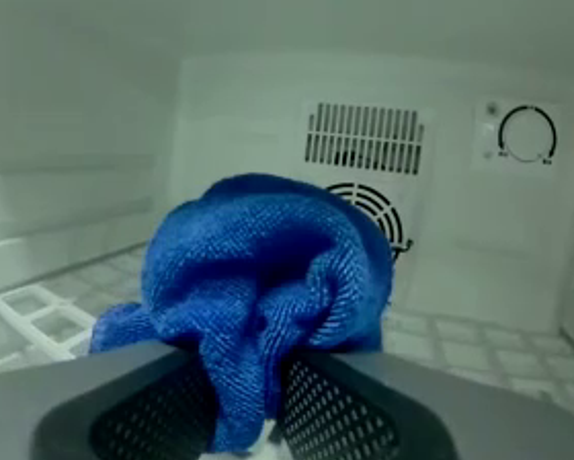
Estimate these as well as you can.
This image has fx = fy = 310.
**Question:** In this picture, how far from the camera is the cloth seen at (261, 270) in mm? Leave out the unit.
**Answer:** 74

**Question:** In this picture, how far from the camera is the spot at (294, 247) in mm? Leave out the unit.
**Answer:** 72

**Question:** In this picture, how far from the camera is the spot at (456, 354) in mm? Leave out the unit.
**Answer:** 181

